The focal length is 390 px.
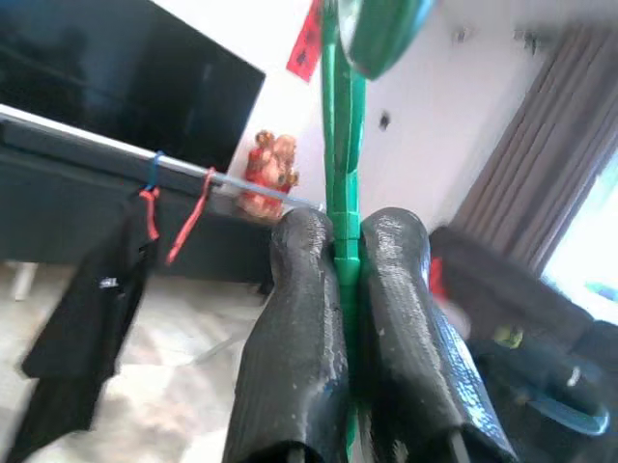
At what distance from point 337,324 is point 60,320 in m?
0.78

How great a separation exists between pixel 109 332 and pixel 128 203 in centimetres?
25.5

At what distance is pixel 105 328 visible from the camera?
2.430 feet

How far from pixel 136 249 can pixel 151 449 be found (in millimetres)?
593

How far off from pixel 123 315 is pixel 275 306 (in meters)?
0.81

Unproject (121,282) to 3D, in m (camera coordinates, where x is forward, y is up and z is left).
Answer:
(0.740, -0.094, 0.358)

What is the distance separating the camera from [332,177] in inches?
3.29

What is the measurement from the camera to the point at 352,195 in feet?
0.28

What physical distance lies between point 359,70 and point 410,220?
0.04 meters

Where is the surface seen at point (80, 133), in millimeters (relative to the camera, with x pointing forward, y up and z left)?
(829, 215, 490)

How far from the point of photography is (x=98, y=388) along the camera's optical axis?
0.79 metres

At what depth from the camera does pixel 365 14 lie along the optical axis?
2.59 inches

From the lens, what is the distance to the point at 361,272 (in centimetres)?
7.9

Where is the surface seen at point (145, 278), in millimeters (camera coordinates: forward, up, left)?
(793, -93, 333)

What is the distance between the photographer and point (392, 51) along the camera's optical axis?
0.07 metres

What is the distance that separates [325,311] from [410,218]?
45 millimetres

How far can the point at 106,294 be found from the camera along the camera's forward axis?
28.40 inches

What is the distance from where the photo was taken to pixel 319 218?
8.9 cm
